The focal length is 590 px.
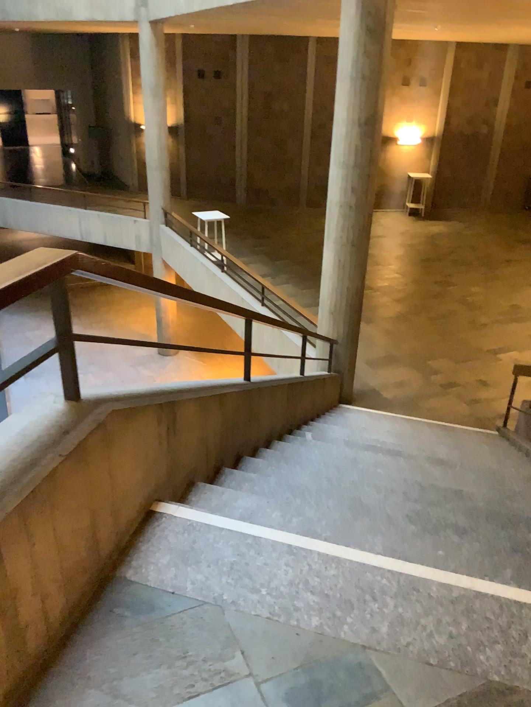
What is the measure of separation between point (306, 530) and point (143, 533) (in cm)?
58

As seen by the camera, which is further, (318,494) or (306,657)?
(318,494)

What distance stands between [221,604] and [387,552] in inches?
23.5

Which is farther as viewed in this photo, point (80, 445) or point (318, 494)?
point (318, 494)

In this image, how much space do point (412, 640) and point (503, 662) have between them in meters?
0.23

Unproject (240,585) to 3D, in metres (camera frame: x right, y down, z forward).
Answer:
(-0.07, 0.71, 1.73)

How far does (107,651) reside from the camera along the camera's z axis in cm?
153

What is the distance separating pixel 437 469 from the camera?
11.5 feet

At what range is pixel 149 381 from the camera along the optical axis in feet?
7.30

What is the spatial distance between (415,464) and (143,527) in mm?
2128

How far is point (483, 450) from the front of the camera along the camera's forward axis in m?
4.41

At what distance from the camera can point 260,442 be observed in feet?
11.3

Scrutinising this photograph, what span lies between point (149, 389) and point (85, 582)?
66 cm

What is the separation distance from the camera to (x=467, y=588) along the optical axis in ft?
5.74

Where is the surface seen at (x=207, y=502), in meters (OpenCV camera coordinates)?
(-0.23, 0.62, 2.33)

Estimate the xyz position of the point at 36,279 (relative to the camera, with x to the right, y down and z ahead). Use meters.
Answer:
(-0.53, -0.16, 1.36)

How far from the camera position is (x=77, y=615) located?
162 centimetres

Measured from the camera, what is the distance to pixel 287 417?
4.05 m

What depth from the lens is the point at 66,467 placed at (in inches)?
58.8

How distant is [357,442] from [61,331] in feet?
9.56
